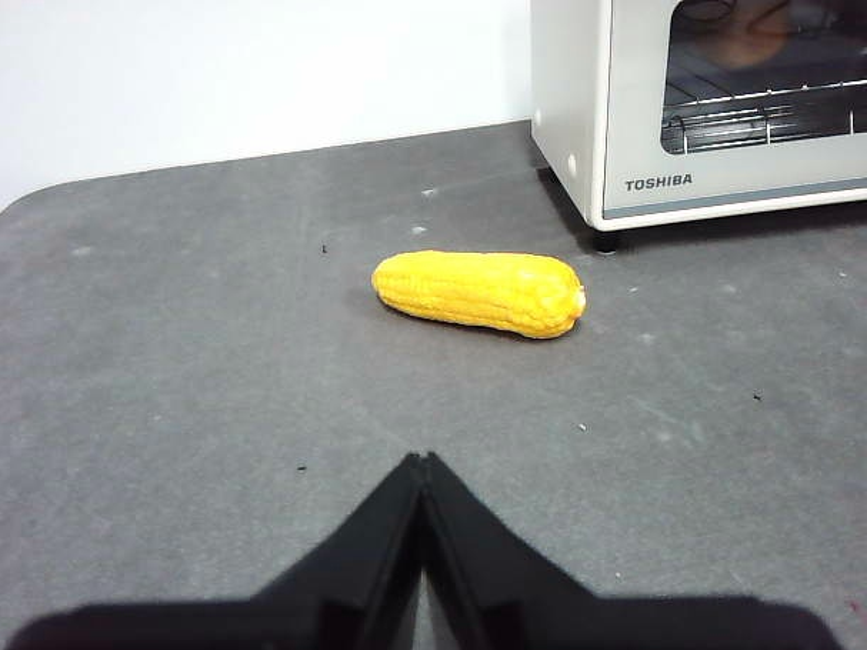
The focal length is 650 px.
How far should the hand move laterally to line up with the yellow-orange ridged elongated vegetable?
Estimate: 3.3 cm to the right.

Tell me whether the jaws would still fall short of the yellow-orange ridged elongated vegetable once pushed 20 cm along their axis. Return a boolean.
true

